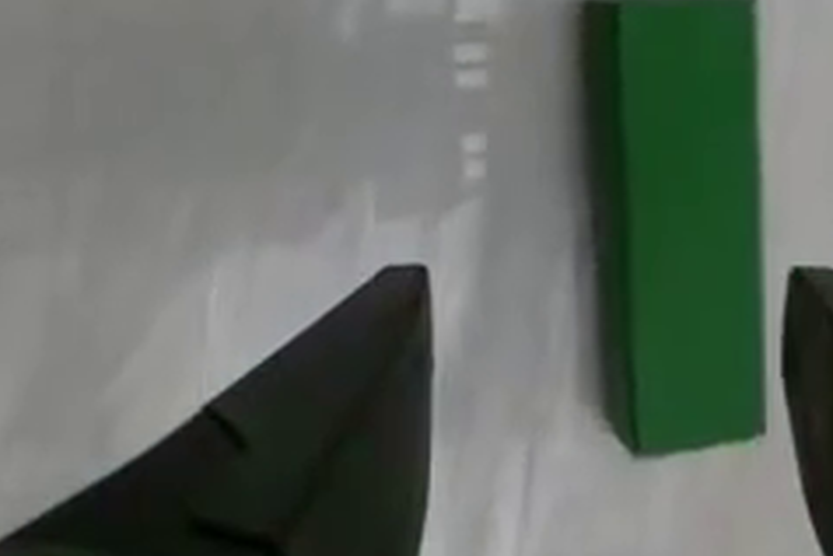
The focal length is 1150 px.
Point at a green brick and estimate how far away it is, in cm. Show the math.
Position in the image: (670, 47)
Edge pixels: (595, 225), (756, 221)
Apparent size = √((756 − 595)² + (225 − 221)²) = 161 px
True size ≈ 2.6 cm
Depth = focal length × true size ÷ apparent size = 1150 × 2.6 ÷ 161 = 18.6 cm
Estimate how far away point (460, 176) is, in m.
0.192
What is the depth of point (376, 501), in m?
0.081
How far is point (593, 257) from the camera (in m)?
0.200
